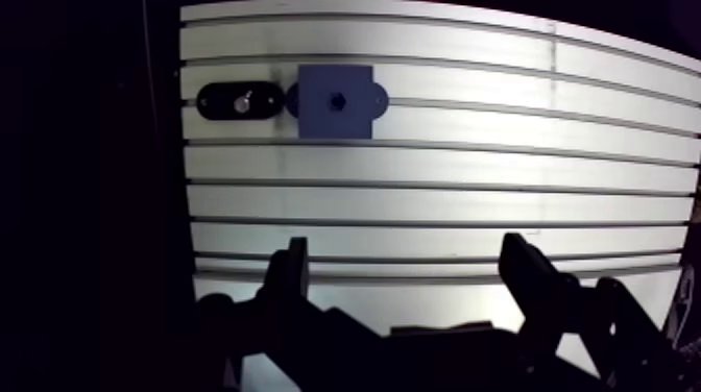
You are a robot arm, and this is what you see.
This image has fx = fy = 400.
does the point at (487,242) sit further than 0.3 m away from the lens
(a) No (b) Yes
b
does the point at (228,248) sit further than 1 m away from the lens
(a) Yes (b) No
b
does the point at (435,249) sit further than 0.4 m away from the lens
(a) Yes (b) No
a
